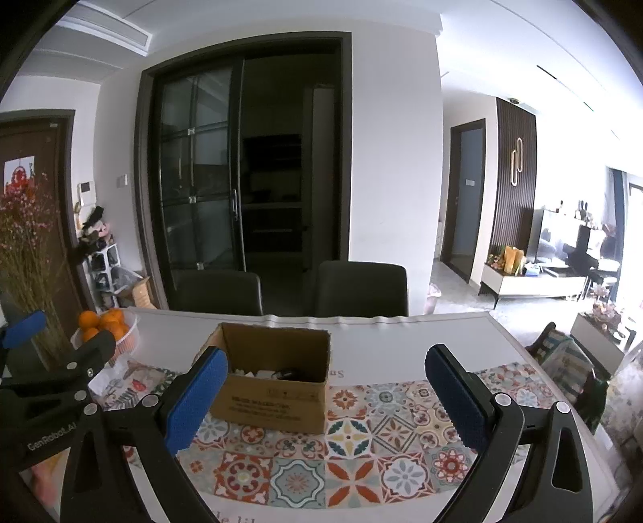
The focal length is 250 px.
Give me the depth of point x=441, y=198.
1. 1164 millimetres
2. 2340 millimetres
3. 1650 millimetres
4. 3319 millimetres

4

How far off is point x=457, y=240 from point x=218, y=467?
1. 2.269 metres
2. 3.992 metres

2

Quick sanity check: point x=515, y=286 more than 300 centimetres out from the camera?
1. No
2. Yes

1

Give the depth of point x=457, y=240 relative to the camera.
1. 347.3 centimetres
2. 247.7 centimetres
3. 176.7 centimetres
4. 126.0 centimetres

1

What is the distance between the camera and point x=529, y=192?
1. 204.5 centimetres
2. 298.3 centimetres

1

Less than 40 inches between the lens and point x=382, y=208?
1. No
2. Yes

1

